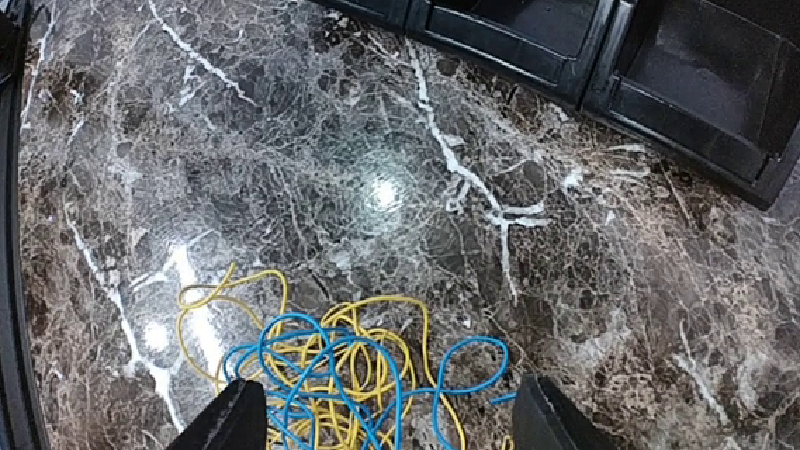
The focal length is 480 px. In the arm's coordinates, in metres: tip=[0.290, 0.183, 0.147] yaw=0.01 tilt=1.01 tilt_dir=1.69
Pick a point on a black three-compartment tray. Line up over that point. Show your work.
Black three-compartment tray: at (733, 0)
Where the gripper would land: (439, 417)
Offset right in the image ≈ 0.240 m
Offset up in the image ≈ 0.245 m
Image right, in the arm's axes = (cos(yaw), sin(yaw)) = (cos(0.01), sin(0.01)) = (1.000, 0.010)
Image up, in the arm's axes = (-sin(yaw), cos(yaw)) = (-0.010, 1.000)
Move = offset right · image right + offset up · image up = 0.240 · (1.000, 0.010) + 0.245 · (-0.010, 1.000) = (0.238, 0.247) m
Goal = tip + move = (0.290, 0.183) + (0.238, 0.247) = (0.528, 0.430) m
Distance to move = √(0.238² + 0.247²) = 0.343 m
Lined up before the move (within 0.02 m)? 0.343 ≥ 0.02, so no
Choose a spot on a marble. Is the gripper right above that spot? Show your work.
Marble: at (214, 120)
Where the gripper would land: (439, 417)
Offset right in the image ≈ -0.155 m
Offset up in the image ≈ 0.199 m
Image right, in the arm's axes = (cos(yaw), sin(yaw)) = (cos(0.01), sin(0.01)) = (1.000, 0.010)
Image up, in the arm's axes = (-sin(yaw), cos(yaw)) = (-0.010, 1.000)
Move = offset right · image right + offset up · image up = -0.155 · (1.000, 0.010) + 0.199 · (-0.010, 1.000) = (-0.157, 0.197) m
Goal = tip + move = (0.290, 0.183) + (-0.157, 0.197) = (0.133, 0.380) m
Distance to move = √((-0.157)² + 0.197²) = 0.252 m
Lined up (within 0.02 m)? 0.252 ≥ 0.02, so no
